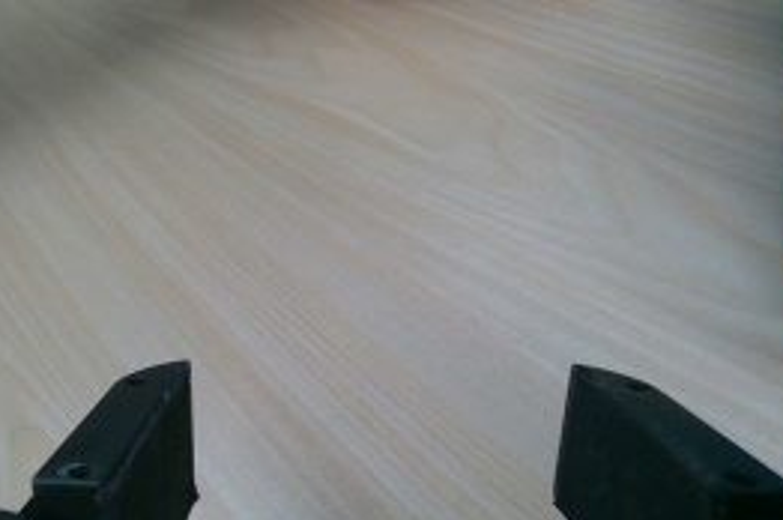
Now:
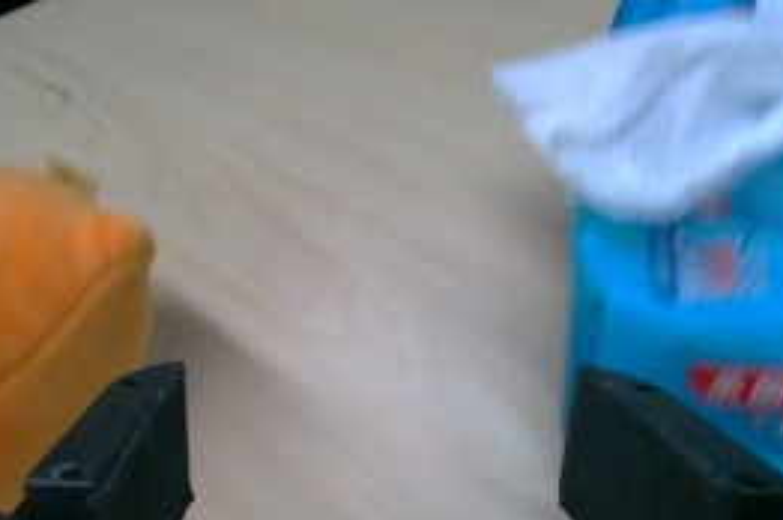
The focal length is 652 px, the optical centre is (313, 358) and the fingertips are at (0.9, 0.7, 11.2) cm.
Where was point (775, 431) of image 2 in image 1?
out of view
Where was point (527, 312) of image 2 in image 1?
[736, 127]
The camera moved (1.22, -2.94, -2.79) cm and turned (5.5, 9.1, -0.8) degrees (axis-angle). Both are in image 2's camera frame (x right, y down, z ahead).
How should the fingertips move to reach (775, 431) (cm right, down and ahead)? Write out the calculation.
In image 1: out of view, so can't triangulate
Depth by eye ~ 14.4 cm
Right of the camera = (x - centre x) * depth / focal length = (775 - 313) * 14.4 / 652 = 10.2 cm
Down from the camera = (y - centre y) * depth / focal length = (431 - 358) * 14.4 / 652 = 1.6 cm
Offset = (right, down, depth) - fingertips = (10.2, 1.6, 14.4) - (0.9, 0.7, 11.2) = (9.3, 0.9, 3.2) cm
If I closed now, would that point be between the fingertips? no
